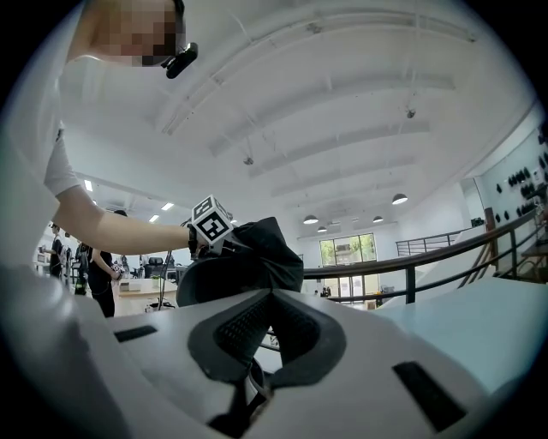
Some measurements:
real distance point (236, 134) to point (240, 177): 1.53 m
point (318, 130) or point (366, 183) farther away: Point (366, 183)
range to point (309, 207): 6.00 m
point (370, 161) z distance from camera: 3.34 m
point (240, 177) or point (276, 196) nearer camera: Point (240, 177)
point (236, 134) camera range: 2.38 m
